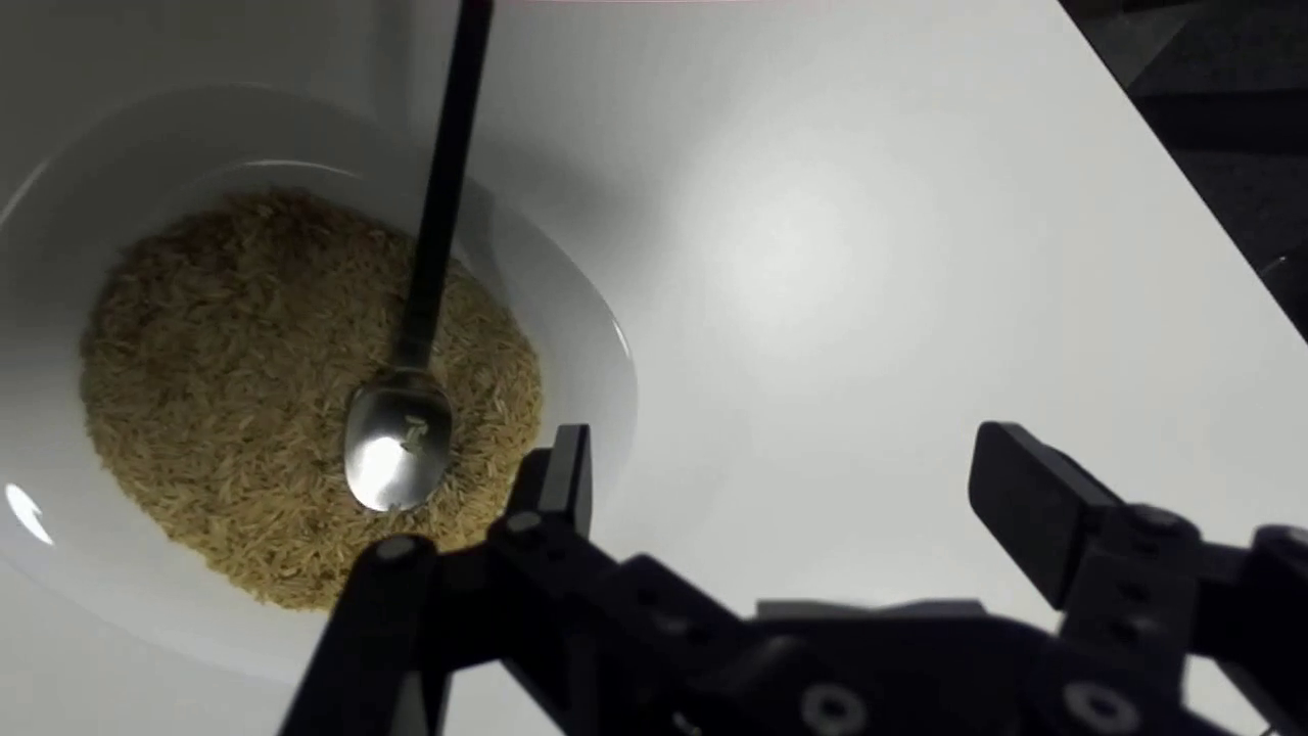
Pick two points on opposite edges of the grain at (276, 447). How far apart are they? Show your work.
Actual size ≈ 15.0 cm
Opposite edges: (214, 569), (390, 229)
Apparent size = √((390 − 214)² + (569 − 229)²) = 383 px
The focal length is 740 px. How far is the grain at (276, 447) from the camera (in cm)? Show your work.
Depth = focal length × actual size / apparent size = 740 × 15.0 / 383 = 29.0 cm
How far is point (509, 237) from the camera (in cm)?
27.6
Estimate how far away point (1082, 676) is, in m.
0.078
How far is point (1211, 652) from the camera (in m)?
0.085
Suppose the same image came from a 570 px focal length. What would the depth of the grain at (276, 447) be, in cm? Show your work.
Depth = focal length × actual size / apparent size = 570 × 15.0 / 383 = 22.3 cm
